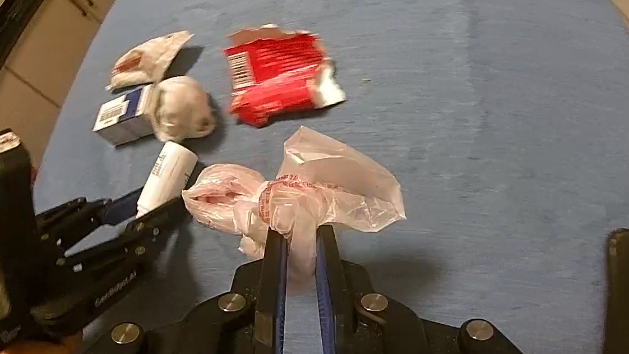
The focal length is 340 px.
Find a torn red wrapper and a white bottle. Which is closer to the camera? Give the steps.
Torn red wrapper: pixel (280, 70), depth: about 28.9 cm
White bottle: pixel (171, 171), depth: about 25.0 cm
Comparison: 25.0 < 28.9
Closer to the camera: white bottle
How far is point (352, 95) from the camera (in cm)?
26.1
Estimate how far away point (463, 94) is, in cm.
22.6
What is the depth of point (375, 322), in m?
0.073
